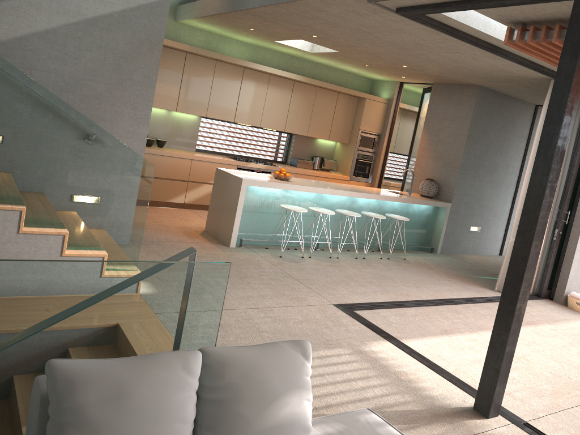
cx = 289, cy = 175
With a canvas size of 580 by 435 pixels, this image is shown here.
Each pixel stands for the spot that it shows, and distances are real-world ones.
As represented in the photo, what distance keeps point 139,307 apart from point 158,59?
3.83 m

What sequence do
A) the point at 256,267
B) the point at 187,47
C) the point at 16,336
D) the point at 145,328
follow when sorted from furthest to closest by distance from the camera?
the point at 187,47 → the point at 256,267 → the point at 145,328 → the point at 16,336

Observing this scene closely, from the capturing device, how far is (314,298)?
510cm

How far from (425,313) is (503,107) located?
5006 mm

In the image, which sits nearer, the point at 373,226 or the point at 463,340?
the point at 463,340

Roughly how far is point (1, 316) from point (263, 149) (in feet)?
25.8

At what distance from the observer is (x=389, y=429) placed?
7.60 feet

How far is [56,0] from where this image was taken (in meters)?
4.81

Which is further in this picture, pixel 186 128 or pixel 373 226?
pixel 186 128

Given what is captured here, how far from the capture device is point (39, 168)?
380cm

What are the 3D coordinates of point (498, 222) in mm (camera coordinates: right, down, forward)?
(3954, 887, 9482)

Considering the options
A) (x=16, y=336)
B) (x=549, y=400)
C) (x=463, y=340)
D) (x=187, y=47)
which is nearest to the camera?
(x=16, y=336)

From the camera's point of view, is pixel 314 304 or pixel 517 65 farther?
pixel 517 65

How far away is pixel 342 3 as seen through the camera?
16.3 feet

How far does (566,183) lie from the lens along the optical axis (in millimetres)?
7065

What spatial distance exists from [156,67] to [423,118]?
19.8ft

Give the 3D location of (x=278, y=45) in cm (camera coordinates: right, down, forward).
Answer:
(-19, -219, 840)

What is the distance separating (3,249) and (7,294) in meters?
2.10

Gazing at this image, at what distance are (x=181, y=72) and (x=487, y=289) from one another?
18.3ft

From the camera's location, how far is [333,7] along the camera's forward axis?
17.0 ft

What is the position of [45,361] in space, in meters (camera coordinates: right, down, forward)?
(-0.98, 0.74, 2.00)

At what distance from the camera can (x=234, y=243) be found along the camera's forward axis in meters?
6.41

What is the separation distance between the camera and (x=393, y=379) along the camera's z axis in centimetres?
367
